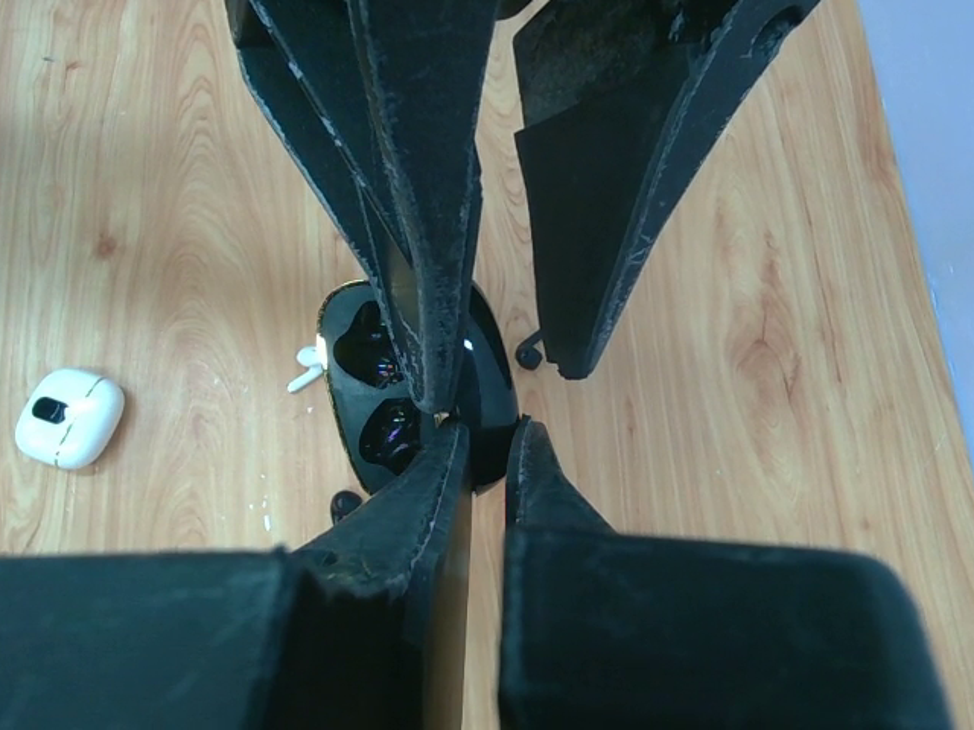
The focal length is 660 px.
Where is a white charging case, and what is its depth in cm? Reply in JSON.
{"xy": [70, 417], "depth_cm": 35.2}
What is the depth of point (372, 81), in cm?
7.9
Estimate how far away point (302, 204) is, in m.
0.431
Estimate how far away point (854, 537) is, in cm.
44.6
